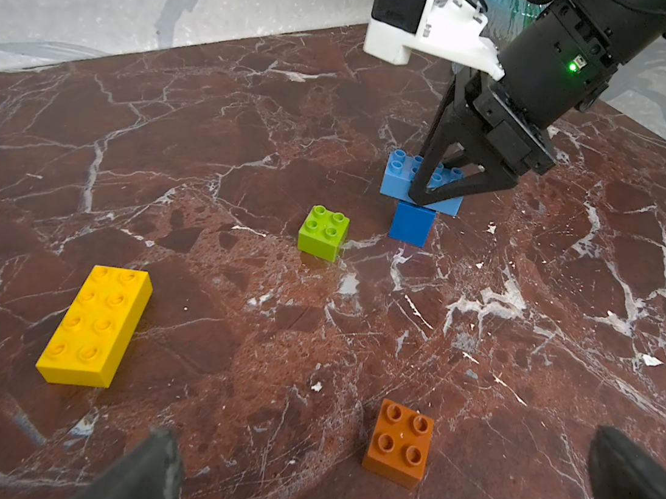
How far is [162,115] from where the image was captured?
41.8 cm

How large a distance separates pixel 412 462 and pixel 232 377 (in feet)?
0.38

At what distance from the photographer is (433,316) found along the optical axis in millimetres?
308

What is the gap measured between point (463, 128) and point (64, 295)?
0.902 ft

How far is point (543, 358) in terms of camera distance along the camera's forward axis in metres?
0.30

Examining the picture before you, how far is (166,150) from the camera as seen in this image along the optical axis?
0.39 m

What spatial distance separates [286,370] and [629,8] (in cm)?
28.0

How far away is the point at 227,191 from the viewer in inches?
14.36

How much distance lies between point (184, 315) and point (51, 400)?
0.250 feet

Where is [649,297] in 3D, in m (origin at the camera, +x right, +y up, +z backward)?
(0.292, -0.042, -0.347)

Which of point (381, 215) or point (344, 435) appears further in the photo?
point (381, 215)

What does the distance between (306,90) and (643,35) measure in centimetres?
35.4

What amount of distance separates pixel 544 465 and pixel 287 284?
20.3 centimetres

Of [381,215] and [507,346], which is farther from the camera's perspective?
[381,215]

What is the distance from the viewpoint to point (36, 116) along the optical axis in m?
0.39

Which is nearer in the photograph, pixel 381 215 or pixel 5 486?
pixel 5 486

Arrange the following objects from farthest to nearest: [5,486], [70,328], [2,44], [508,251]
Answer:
[2,44], [508,251], [70,328], [5,486]

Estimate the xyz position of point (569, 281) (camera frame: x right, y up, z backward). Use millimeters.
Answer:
(214, -27, -348)

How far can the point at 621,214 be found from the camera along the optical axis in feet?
1.38

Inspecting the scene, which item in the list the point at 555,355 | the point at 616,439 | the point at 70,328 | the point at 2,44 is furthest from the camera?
the point at 2,44

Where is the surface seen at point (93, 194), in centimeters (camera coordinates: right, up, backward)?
(-18.3, 4.2, -34.4)

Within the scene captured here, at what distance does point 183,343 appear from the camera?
277mm

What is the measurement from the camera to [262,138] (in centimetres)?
41.6
